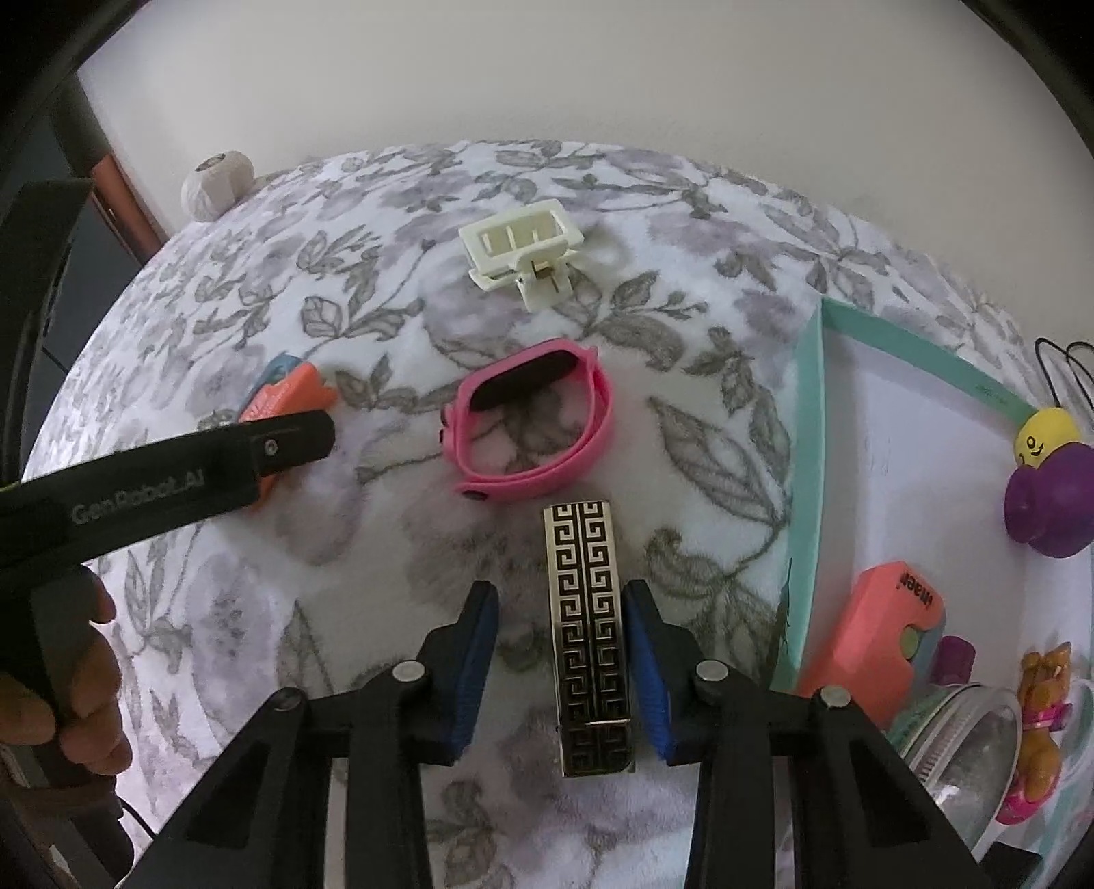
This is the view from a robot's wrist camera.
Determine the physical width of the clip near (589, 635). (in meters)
Approx. 0.018 m
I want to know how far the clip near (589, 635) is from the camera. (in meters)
Approx. 0.104 m
